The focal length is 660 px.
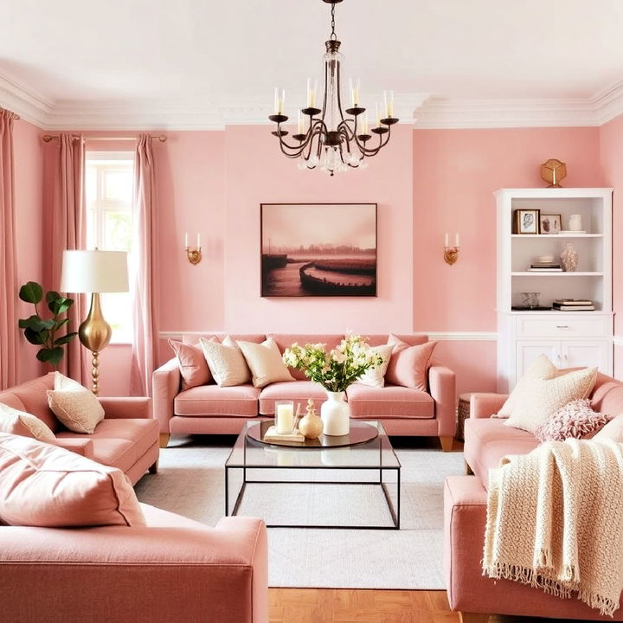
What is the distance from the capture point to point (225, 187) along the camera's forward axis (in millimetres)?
6004

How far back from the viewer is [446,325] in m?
6.13

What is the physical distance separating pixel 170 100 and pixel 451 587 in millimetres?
4872

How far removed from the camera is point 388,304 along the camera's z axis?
5.93 metres

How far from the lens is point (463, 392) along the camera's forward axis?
20.3 feet

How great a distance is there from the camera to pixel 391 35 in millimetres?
4246

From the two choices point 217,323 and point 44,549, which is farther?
point 217,323

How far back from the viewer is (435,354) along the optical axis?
6164 mm

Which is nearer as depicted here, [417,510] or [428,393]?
[417,510]

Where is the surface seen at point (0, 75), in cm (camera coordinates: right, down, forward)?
(-236, -179, 498)

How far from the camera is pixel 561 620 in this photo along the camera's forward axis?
2.55m

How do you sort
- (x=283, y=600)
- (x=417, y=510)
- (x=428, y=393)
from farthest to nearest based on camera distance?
1. (x=428, y=393)
2. (x=417, y=510)
3. (x=283, y=600)

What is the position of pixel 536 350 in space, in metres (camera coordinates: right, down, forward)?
(1.97, 0.34, 5.75)

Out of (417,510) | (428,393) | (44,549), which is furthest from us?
(428,393)

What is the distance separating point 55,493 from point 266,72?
402cm

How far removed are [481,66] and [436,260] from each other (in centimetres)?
181

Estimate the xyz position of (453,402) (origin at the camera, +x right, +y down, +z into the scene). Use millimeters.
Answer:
(1082, 694, 4992)

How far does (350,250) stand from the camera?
5.93 m

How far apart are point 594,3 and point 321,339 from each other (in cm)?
317

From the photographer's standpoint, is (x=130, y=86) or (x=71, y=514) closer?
(x=71, y=514)

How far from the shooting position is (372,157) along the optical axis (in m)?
5.87

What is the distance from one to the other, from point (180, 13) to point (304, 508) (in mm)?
2999

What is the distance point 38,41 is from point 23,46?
16 cm
